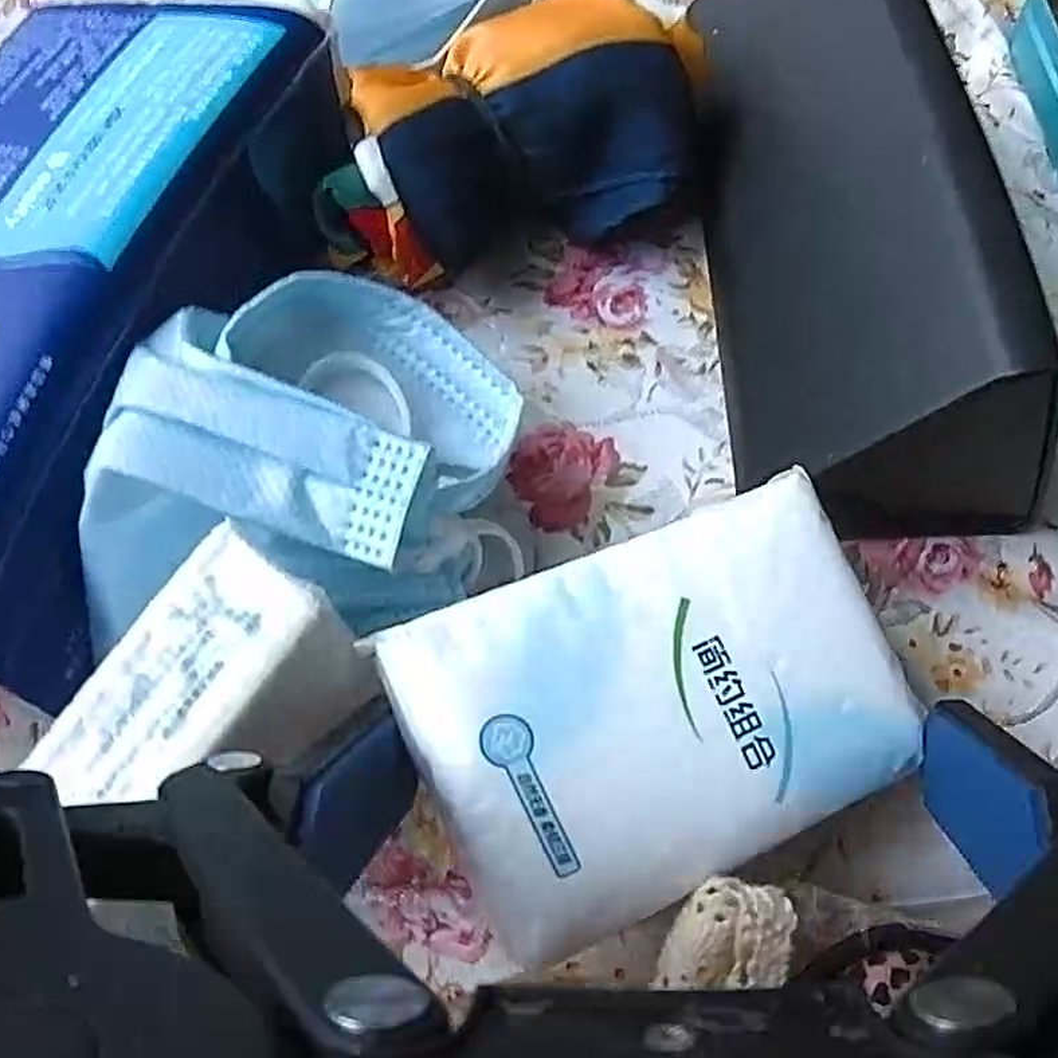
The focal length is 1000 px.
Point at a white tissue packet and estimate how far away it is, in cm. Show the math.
Position in the image: (623, 723)
Opposite edges: (588, 555), (728, 871)
Apparent size = √((728 - 588)² + (871 - 555)²) = 346 px
Physical size ≈ 4.8 cm
Depth = focal length × physical size / apparent size = 1000 × 4.8 / 346 = 13.9 cm
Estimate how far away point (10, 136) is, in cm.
16.8
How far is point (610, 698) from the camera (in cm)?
13.0
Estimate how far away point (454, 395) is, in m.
0.181
